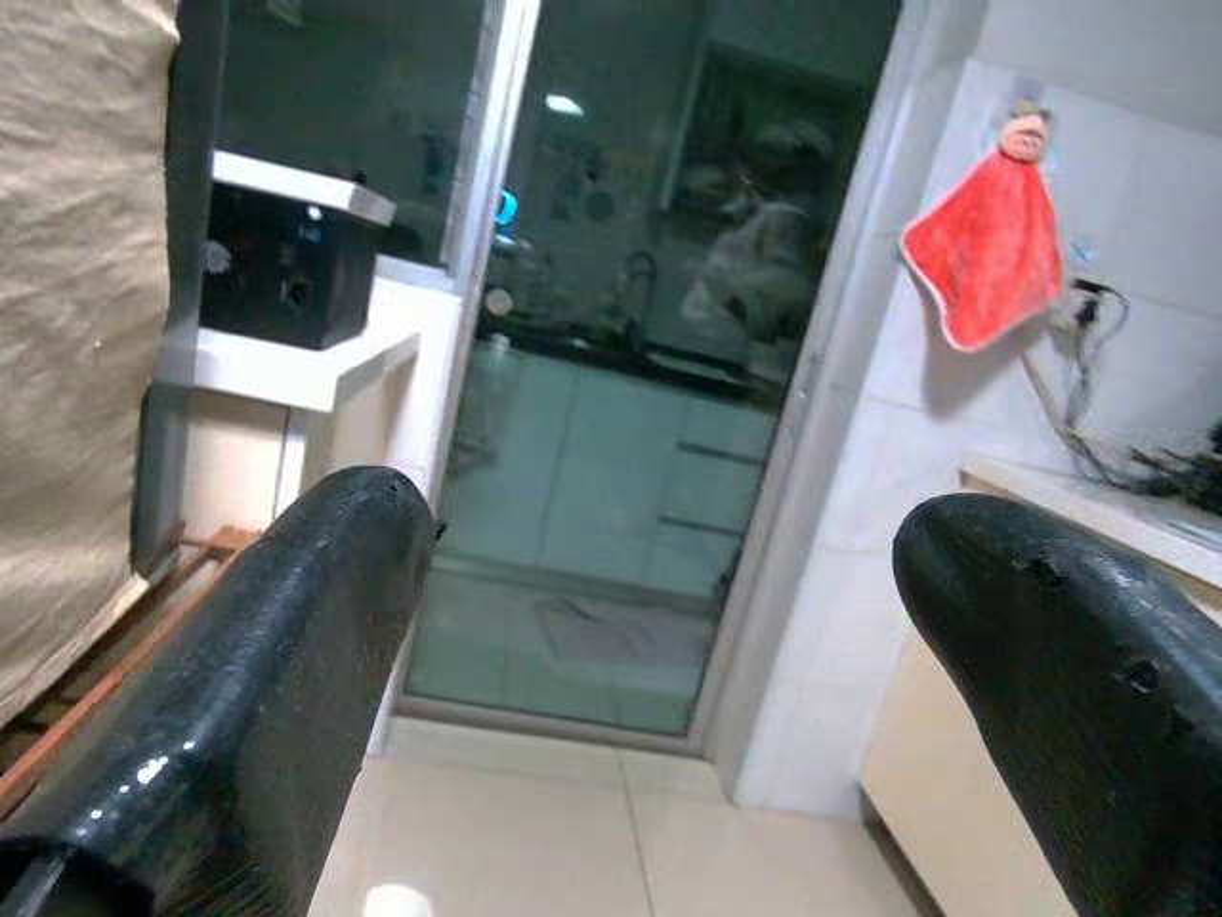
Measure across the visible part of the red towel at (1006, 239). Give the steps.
Actual span ≈ 19.7 cm
Endpoints: (955, 189), (1059, 290)
Span in pixels = √((1059 − 955)² + (290 − 189)²) = 145 px
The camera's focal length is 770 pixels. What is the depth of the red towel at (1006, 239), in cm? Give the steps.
Depth = focal length × actual span / span in pixels = 770 × 19.7 / 145 = 104.6 cm
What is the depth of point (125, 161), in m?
0.387
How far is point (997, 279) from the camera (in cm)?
103.0
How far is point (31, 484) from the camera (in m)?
0.357
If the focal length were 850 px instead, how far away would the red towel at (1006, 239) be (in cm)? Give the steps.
Depth = focal length × actual span / span in pixels = 850 × 19.7 / 145 = 115.5 cm
